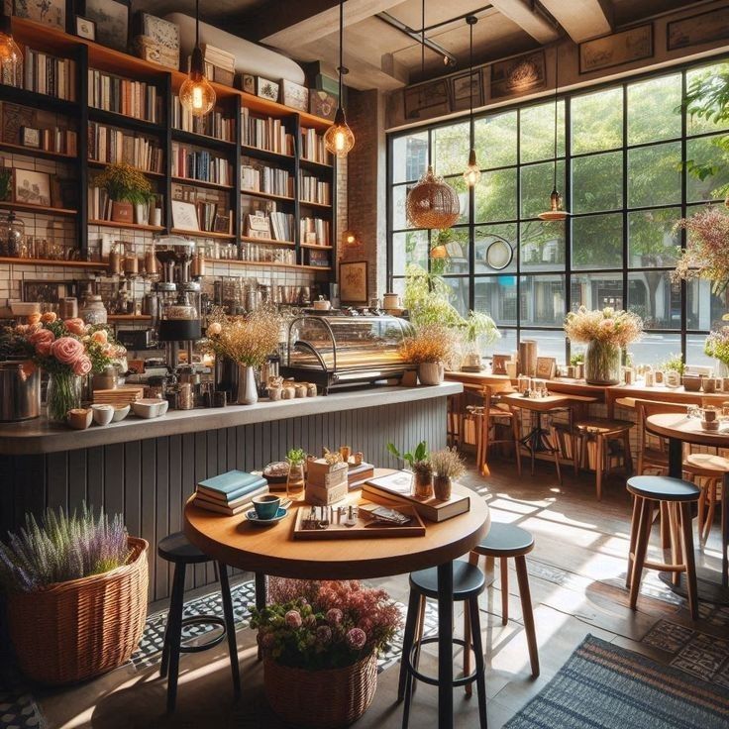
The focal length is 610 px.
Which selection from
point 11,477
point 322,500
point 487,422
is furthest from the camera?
point 487,422

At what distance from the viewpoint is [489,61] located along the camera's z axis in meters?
6.86

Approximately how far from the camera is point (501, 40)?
6.69 metres

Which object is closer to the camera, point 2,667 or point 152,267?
point 2,667

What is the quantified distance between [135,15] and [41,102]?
4.02ft

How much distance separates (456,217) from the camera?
4.19 meters

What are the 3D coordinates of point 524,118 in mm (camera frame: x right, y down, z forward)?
(1790, -2754, 6797)

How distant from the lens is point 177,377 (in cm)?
338

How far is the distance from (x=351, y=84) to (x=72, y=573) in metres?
6.68

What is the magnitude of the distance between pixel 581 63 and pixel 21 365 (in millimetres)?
5922

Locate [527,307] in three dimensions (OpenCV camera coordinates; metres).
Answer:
(1.83, -0.64, 6.83)

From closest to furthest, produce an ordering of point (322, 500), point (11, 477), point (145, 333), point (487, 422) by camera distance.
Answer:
point (322, 500), point (11, 477), point (145, 333), point (487, 422)

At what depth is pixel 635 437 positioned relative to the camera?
602 centimetres

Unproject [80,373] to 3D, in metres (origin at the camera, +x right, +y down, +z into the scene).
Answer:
(-1.26, 0.04, 2.69)

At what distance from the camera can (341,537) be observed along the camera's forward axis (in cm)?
197

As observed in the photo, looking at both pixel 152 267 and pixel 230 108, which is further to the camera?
pixel 230 108

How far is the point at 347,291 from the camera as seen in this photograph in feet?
25.1

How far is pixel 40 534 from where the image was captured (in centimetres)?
254

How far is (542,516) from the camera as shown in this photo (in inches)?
187

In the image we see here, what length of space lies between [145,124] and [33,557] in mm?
4311

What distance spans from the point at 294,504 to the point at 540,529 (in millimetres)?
2706

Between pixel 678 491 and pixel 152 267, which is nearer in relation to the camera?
pixel 678 491

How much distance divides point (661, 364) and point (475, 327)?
6.37ft
